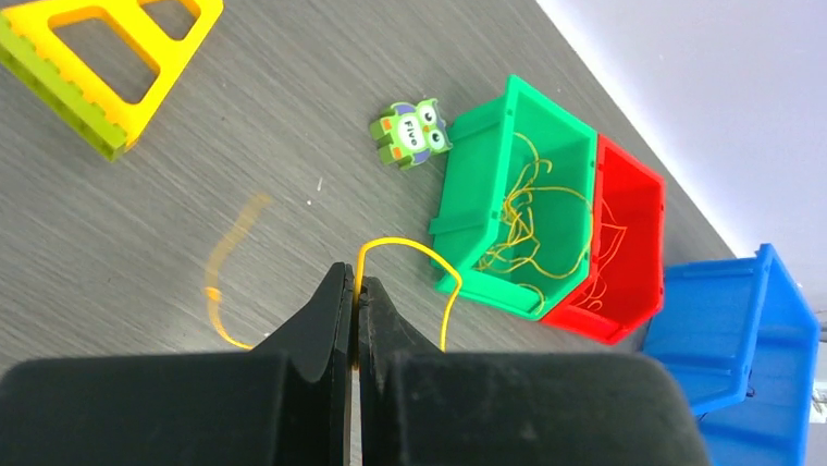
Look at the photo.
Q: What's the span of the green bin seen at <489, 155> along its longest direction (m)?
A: 0.186 m
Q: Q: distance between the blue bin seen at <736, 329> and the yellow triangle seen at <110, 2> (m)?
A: 0.634 m
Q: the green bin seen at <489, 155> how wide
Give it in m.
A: 0.130 m
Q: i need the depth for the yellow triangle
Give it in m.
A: 0.289 m
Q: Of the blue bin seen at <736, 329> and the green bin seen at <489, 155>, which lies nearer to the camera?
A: The green bin
